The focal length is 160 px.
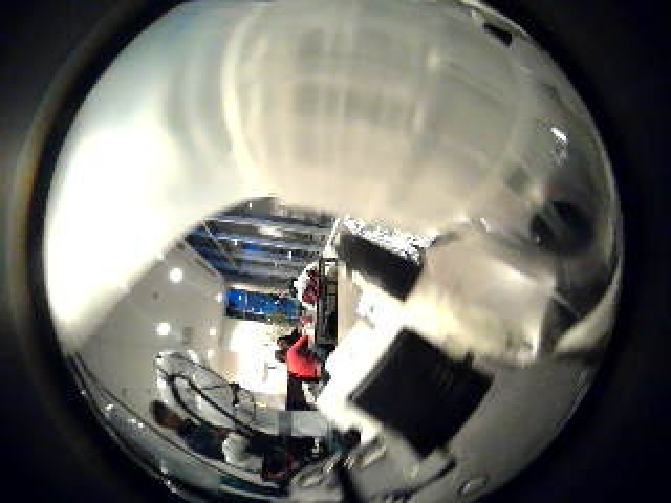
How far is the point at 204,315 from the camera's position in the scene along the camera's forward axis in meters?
4.46

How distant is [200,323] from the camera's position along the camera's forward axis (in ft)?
13.47

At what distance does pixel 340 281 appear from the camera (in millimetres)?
754

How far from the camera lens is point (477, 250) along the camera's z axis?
14.9 cm

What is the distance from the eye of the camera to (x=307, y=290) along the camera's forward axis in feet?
5.92

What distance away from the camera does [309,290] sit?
1802 mm

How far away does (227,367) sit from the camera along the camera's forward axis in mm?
4485
